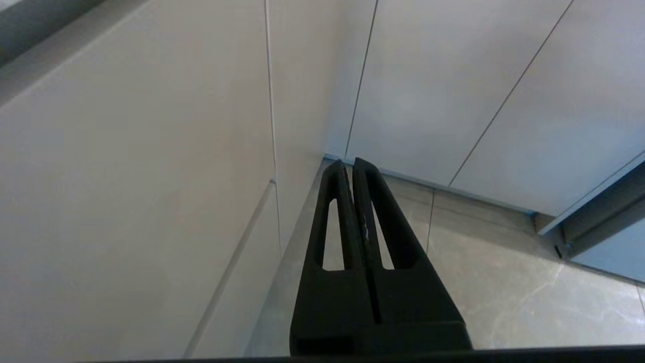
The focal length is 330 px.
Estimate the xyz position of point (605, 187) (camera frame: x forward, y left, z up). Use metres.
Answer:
(0.825, -0.712, -0.015)

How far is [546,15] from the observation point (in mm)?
568

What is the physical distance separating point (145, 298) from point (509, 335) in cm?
91.8

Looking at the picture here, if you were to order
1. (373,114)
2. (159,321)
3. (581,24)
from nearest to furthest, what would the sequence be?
(159,321), (581,24), (373,114)

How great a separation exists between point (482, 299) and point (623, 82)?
599 millimetres

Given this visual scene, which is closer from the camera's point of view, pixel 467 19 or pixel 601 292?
pixel 467 19

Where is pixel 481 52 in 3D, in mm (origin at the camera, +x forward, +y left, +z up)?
(652, -314, 255)

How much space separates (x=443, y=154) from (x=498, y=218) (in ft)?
1.108

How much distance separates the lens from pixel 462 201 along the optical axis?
107.8 cm

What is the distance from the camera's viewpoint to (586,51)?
590 mm

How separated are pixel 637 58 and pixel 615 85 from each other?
2.19 inches

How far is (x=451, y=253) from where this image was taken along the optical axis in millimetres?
971

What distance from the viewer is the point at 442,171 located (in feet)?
3.118

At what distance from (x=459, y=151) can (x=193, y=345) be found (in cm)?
75.6

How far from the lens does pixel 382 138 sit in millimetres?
921

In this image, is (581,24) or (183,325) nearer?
(183,325)

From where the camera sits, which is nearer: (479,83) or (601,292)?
(479,83)

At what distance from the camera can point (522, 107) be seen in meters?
0.716

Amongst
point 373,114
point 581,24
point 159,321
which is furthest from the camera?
point 373,114

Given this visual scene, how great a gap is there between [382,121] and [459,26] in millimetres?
300

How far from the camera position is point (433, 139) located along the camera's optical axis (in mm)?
867

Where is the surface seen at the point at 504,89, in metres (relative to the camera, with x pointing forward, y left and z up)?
(0.698, -0.385, 0.195)

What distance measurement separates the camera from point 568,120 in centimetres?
70.6
